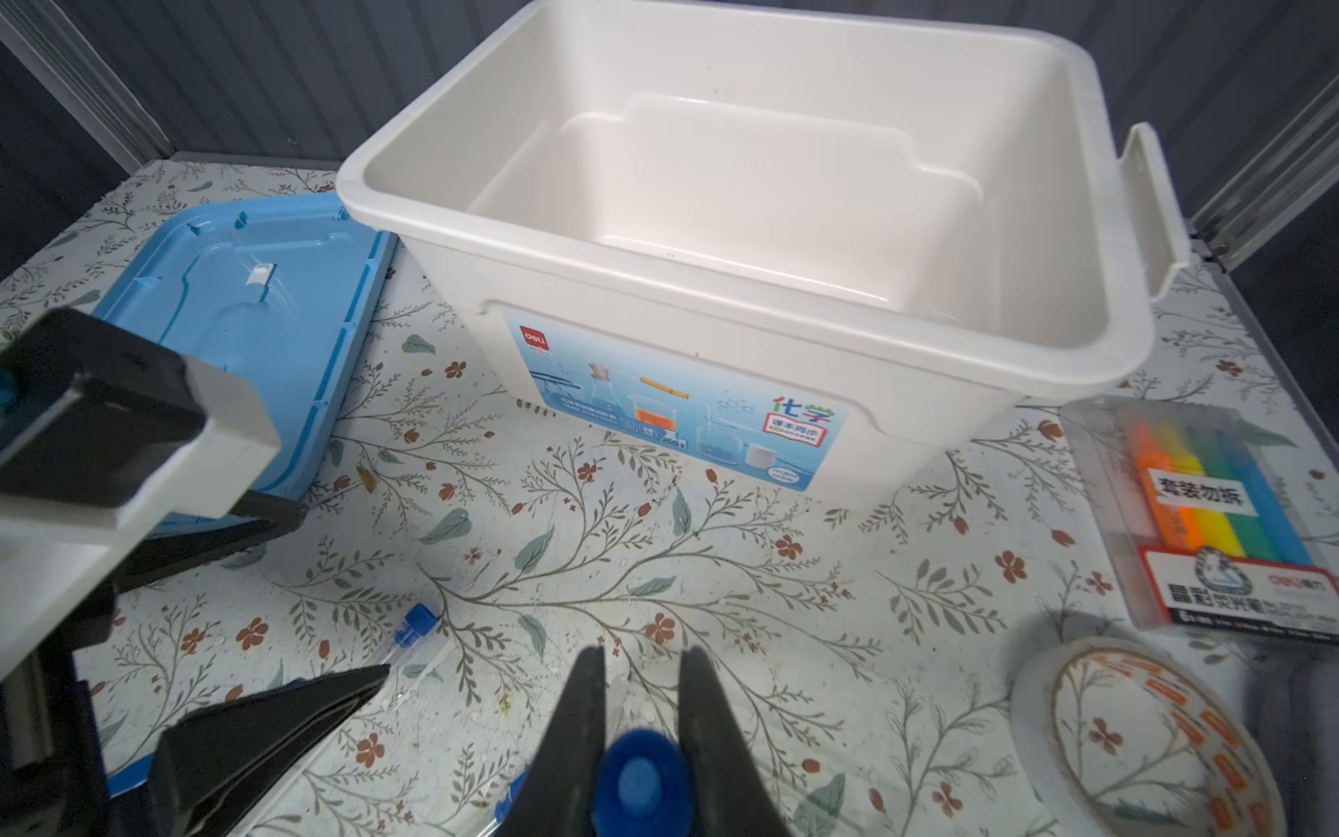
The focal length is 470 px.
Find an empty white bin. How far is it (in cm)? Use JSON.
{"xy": [448, 280], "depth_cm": 24.2}
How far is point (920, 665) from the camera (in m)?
0.252
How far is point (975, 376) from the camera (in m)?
0.148
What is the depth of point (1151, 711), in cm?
23.6
